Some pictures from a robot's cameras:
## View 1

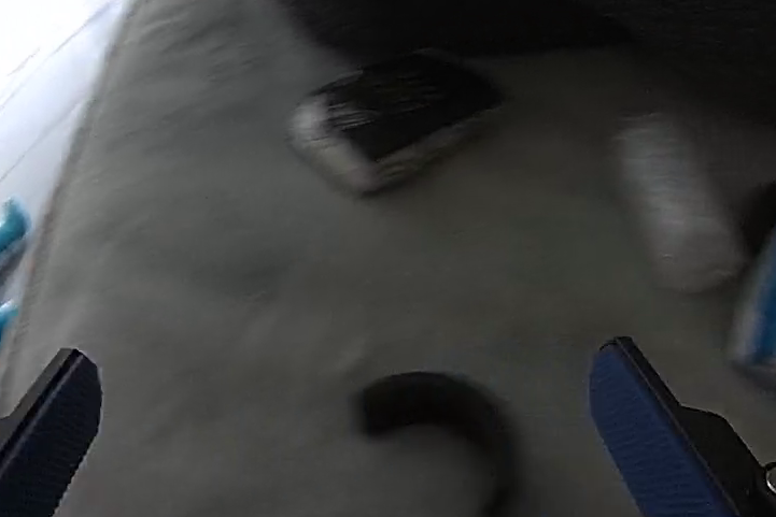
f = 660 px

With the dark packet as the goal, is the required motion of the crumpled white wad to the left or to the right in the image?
Left.
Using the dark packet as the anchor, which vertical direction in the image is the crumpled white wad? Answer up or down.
Down.
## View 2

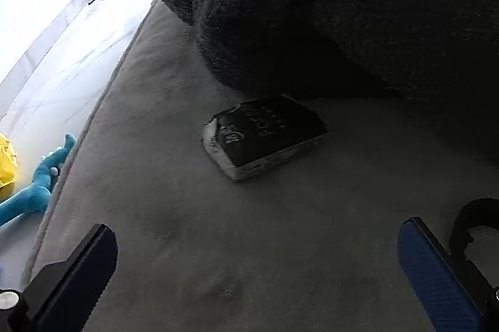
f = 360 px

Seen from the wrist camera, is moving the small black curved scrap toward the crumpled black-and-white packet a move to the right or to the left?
Left.
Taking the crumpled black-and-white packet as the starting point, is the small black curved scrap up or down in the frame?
Down.
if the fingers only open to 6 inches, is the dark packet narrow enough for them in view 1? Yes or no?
Yes.
